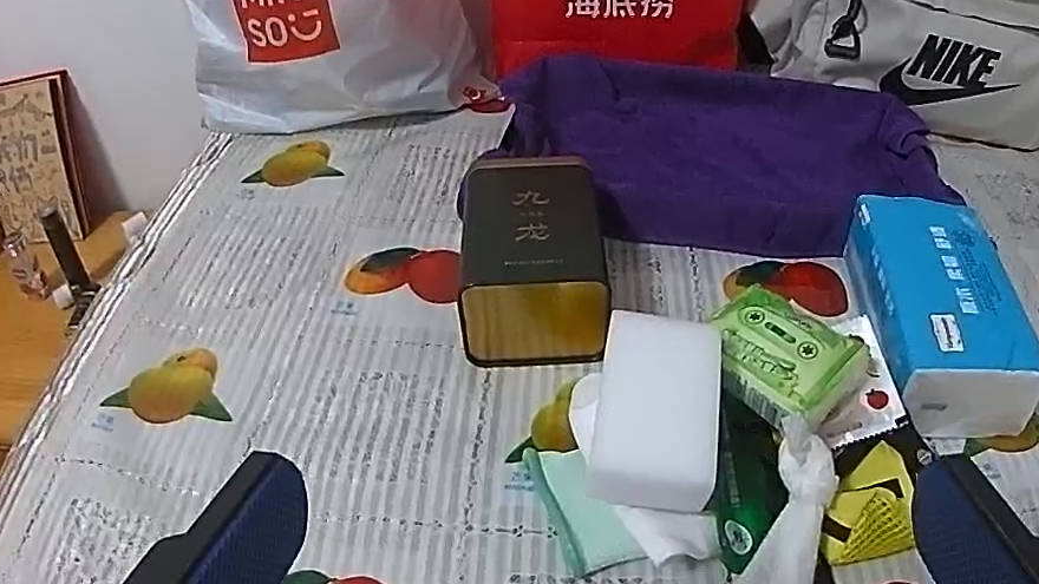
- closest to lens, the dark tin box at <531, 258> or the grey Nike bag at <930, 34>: dark tin box
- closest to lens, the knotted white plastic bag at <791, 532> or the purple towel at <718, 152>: knotted white plastic bag
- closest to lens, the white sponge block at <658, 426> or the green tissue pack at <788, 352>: white sponge block
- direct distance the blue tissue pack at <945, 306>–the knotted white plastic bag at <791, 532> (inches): 6
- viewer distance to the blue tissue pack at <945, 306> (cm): 37
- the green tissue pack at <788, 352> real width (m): 0.05
